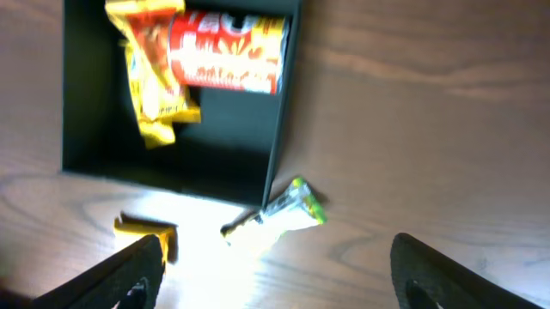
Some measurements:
<question>What advance is still needed to bring the fingertips level with the can? Answer in inches.</question>
<answer>7.1</answer>
<question>sideways and vertical correction to aim the gripper at the can? Answer in inches. Count right and up as positive.</question>
<answer>-1.6, 2.1</answer>
